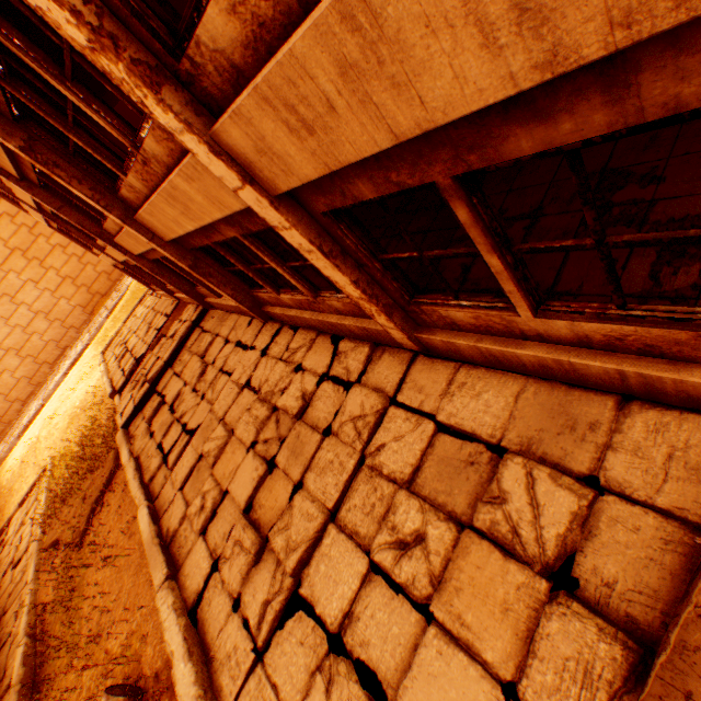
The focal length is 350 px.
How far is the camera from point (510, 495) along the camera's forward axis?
316cm

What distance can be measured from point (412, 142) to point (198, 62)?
1.58 metres

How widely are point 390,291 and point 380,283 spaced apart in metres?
0.17

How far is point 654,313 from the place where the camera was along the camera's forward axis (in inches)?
95.0

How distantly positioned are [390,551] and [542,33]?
158 inches

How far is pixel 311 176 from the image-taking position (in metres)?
2.63

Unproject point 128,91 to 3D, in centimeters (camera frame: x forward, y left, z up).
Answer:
(271, 171, 200)

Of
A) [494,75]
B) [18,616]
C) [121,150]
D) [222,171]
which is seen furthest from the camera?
[18,616]

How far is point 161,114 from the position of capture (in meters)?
2.77

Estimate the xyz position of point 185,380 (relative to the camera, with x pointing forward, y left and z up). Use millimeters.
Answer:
(10500, 4938, -902)

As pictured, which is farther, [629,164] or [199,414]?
[199,414]

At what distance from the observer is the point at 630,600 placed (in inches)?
95.6

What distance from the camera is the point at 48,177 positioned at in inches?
326

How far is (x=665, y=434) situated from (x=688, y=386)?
41cm

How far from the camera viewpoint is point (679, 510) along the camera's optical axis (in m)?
2.48

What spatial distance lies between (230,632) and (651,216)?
6.72 meters

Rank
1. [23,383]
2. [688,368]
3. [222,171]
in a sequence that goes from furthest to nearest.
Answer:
1. [23,383]
2. [222,171]
3. [688,368]

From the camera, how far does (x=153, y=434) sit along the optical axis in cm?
995

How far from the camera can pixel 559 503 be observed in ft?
9.50

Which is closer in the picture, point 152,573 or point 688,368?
point 688,368

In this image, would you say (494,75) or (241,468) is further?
(241,468)

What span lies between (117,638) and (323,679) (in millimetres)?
5847

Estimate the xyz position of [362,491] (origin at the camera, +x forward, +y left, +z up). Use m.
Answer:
(4.36, -0.14, -1.75)
